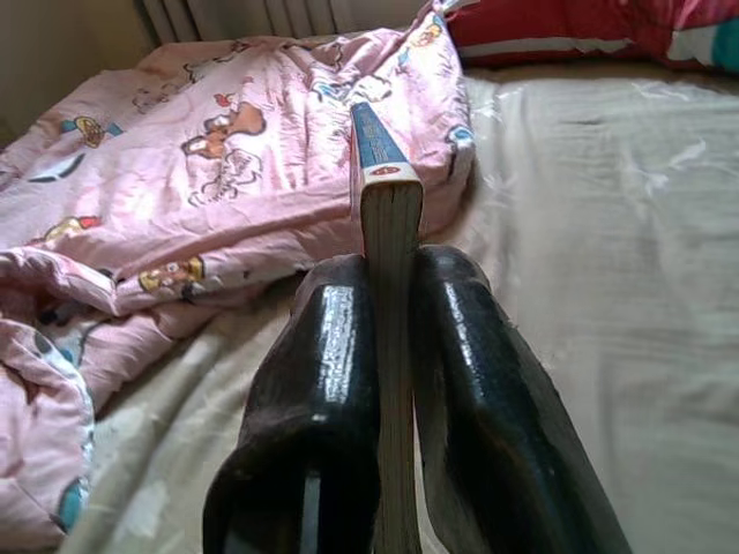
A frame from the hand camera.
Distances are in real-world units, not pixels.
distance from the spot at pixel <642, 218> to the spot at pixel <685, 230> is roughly 1.7 in
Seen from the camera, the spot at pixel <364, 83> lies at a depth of 35.6 in.
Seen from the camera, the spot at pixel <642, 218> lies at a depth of 20.4 in.
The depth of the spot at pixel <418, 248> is 3.6 in.
